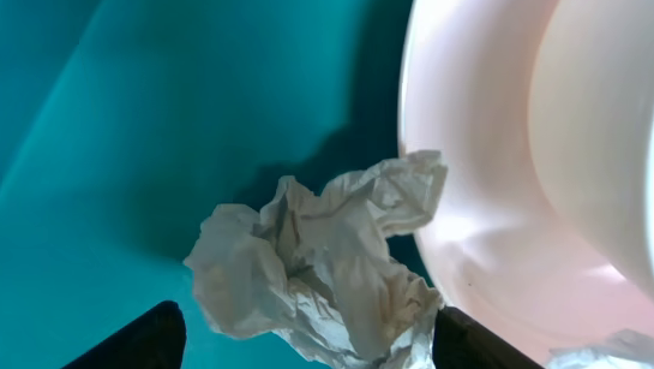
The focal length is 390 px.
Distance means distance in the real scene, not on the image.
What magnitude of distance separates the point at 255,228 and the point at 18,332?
7.4 cm

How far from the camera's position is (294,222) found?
98 mm

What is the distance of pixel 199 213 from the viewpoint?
10.5cm

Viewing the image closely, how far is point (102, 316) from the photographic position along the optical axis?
108 mm

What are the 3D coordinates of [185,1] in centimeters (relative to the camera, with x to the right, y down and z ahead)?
(-3.4, -4.3, 9.1)

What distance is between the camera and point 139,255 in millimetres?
105

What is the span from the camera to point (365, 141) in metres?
0.108

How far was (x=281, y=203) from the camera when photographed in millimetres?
100

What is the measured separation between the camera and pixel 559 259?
4.76 inches

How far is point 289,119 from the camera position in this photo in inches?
4.06

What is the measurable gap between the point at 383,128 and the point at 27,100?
3.49 inches

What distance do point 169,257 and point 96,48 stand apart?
57 mm

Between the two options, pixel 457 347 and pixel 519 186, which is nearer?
pixel 457 347

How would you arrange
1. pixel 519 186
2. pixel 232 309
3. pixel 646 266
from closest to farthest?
pixel 646 266 → pixel 232 309 → pixel 519 186

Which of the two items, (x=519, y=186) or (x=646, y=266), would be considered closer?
(x=646, y=266)

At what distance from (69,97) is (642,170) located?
0.388ft

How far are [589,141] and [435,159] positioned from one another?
0.099ft

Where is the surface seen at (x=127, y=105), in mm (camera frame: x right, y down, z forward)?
(-50, -20, 95)

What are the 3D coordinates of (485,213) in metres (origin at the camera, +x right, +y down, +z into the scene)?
(0.044, 0.008, 0.112)

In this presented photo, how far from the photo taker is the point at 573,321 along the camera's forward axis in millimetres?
126

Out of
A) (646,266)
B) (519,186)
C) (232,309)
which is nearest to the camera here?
(646,266)

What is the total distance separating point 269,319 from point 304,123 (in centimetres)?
5.0

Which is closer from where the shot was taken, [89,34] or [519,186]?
[89,34]
